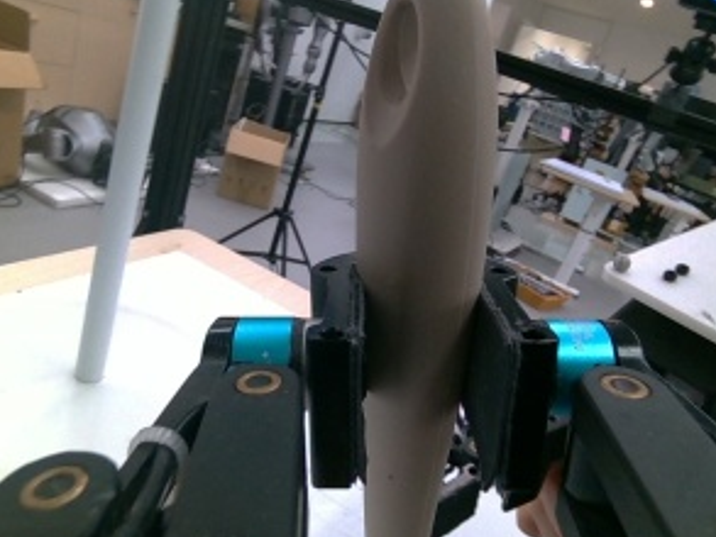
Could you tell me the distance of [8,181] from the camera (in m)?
2.02

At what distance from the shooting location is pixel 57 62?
8.216 ft

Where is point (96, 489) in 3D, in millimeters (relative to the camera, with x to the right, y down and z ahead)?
(-27, 23, 54)

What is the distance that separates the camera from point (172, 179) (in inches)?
52.42

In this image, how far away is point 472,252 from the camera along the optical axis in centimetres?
8.5

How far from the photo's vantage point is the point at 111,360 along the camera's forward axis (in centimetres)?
39.6

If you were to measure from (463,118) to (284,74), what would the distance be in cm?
362.3

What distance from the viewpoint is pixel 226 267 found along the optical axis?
66.1 centimetres

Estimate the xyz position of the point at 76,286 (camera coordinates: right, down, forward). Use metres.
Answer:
(-0.255, 0.017, 0.478)

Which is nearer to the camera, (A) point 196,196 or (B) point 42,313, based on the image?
(B) point 42,313

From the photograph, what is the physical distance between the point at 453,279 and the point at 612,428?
0.03m

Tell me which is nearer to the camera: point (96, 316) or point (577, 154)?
point (96, 316)

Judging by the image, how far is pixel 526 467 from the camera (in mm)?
79

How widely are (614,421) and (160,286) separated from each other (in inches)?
20.76

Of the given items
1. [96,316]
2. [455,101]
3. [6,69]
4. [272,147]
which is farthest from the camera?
[272,147]

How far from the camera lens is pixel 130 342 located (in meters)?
0.42

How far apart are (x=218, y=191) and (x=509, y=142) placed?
208.1cm

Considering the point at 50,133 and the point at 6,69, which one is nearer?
the point at 6,69

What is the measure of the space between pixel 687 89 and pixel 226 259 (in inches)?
31.72

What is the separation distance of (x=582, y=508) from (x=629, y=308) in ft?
0.40

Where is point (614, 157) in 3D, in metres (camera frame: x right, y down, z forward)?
(2.307, -1.000, 4.768)

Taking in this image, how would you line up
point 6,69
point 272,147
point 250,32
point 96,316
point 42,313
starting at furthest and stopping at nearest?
point 250,32
point 272,147
point 6,69
point 42,313
point 96,316

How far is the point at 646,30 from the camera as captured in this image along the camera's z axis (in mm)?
4268
